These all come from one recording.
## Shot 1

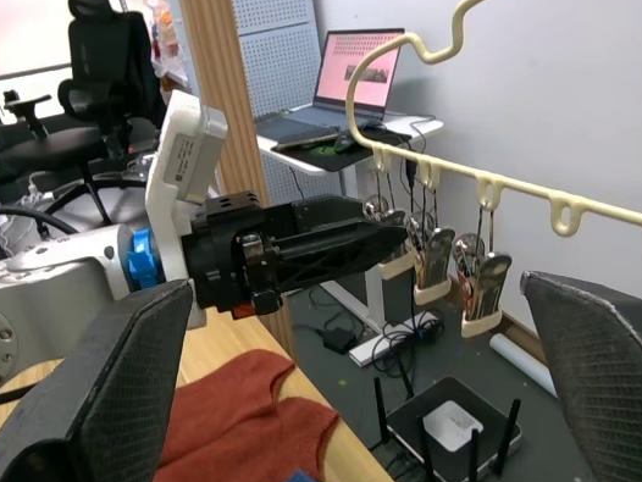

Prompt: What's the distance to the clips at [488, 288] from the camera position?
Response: 22.2 cm from the camera.

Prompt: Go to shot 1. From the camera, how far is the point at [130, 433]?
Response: Roughly 7.1 cm from the viewpoint.

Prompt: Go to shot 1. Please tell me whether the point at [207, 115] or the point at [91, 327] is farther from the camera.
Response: The point at [207, 115], by depth.

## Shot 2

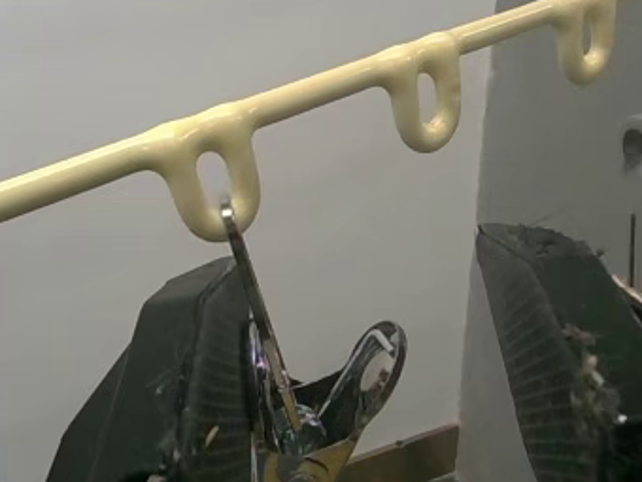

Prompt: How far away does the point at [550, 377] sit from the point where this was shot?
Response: 7.7 cm from the camera.

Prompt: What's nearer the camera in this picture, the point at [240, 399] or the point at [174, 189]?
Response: The point at [240, 399] is in front.

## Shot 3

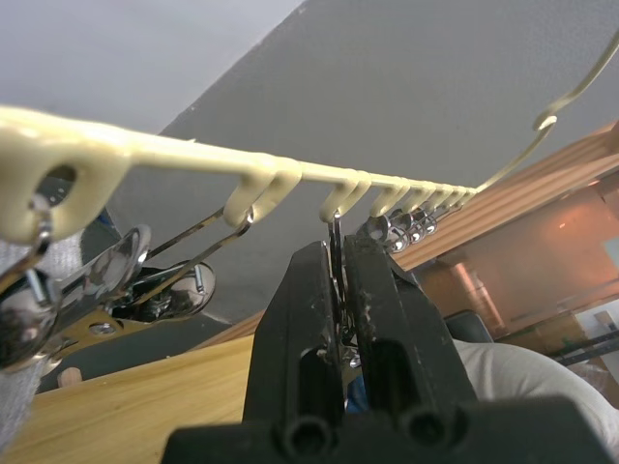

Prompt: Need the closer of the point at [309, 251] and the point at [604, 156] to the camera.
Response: The nearer one is the point at [309, 251].

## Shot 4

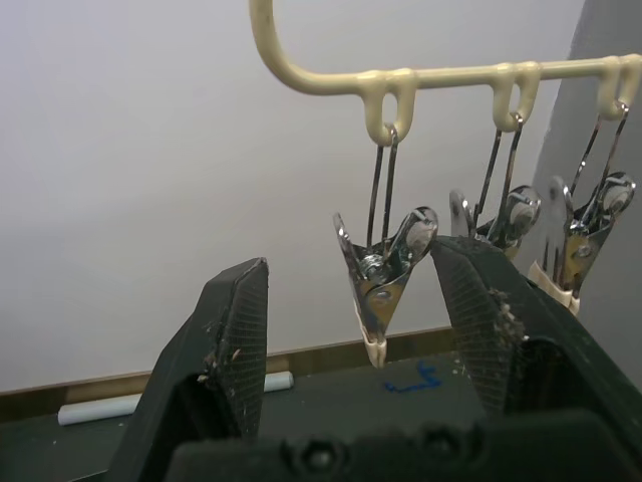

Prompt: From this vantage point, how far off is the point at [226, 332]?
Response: 7.1 cm, roughly.

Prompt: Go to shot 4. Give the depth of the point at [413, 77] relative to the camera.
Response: I'd say 16.3 cm.

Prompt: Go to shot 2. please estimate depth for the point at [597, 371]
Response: The camera is 7.0 cm from the point at [597, 371].

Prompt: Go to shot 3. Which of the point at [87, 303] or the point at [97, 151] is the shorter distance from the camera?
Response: The point at [97, 151] is the nearer one.

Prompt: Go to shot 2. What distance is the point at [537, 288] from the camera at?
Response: It's roughly 8.2 cm from the lens.

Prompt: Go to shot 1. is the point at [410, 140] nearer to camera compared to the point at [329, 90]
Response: Yes.

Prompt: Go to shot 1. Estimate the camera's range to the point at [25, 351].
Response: 22.1 cm or so.

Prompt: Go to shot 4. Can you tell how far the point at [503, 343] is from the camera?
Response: 6.7 cm from the camera.

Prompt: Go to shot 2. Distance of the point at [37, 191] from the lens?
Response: Looks like 10.3 cm.

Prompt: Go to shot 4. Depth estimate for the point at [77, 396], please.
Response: 84.8 cm or so.

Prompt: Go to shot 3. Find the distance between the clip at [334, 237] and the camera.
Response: Around 10.0 cm.

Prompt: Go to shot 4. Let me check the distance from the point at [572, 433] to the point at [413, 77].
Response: 14.6 cm

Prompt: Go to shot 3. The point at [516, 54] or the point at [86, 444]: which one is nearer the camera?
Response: The point at [86, 444] is nearer.

